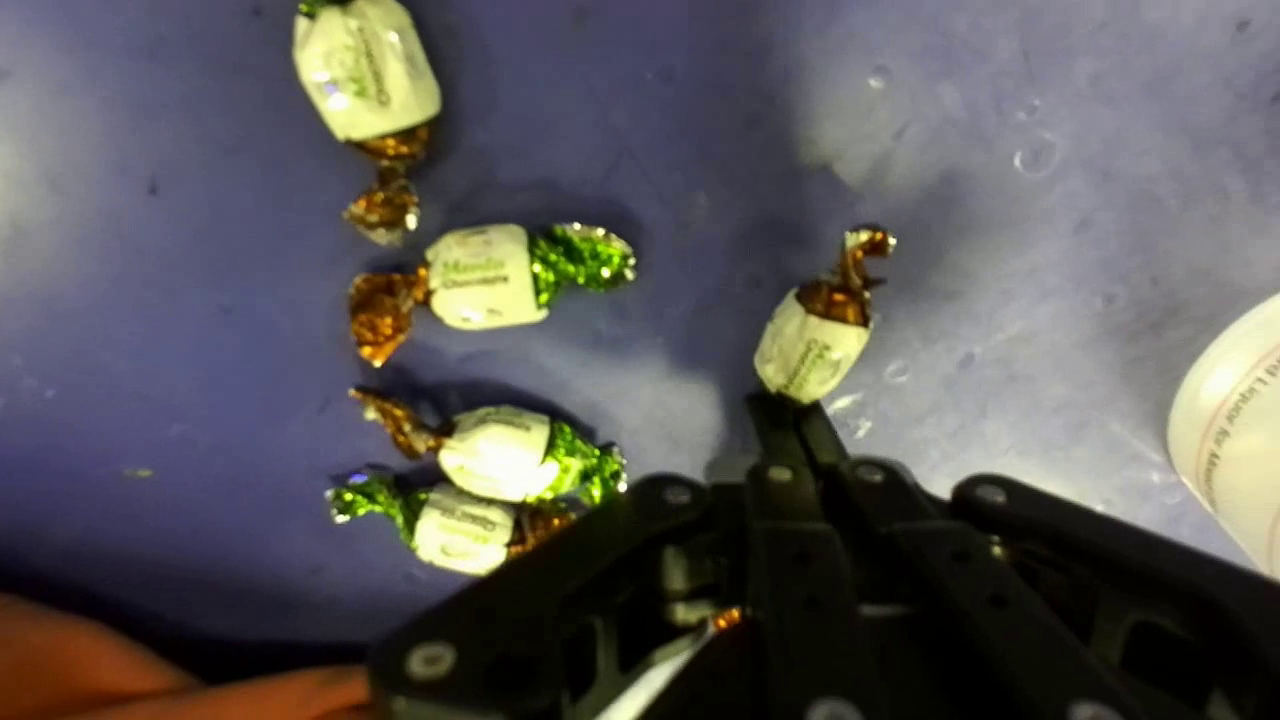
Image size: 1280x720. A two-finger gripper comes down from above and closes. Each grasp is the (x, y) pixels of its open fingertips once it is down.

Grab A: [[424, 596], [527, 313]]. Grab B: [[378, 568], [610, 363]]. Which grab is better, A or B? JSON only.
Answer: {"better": "B", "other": "blocked"}

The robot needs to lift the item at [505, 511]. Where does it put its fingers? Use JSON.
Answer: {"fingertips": [[433, 571], [512, 350]]}

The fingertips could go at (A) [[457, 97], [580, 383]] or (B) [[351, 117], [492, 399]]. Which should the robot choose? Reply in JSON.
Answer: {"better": "A", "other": "slips"}

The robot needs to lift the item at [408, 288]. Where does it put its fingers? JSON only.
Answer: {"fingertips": [[452, 163], [522, 356]]}

